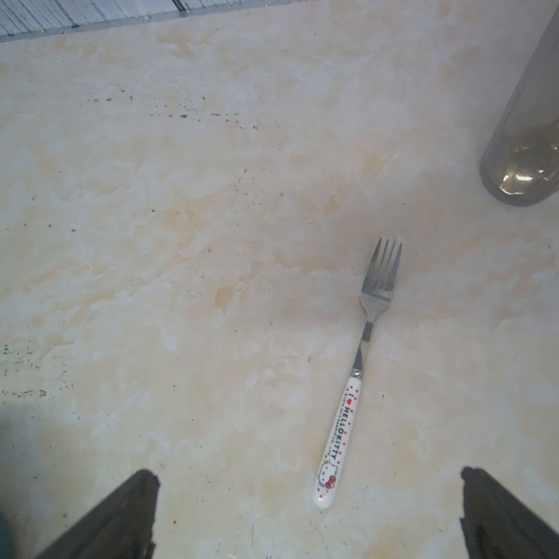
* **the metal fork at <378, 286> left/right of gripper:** right
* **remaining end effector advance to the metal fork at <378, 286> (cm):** 15.6
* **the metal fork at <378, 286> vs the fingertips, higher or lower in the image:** higher
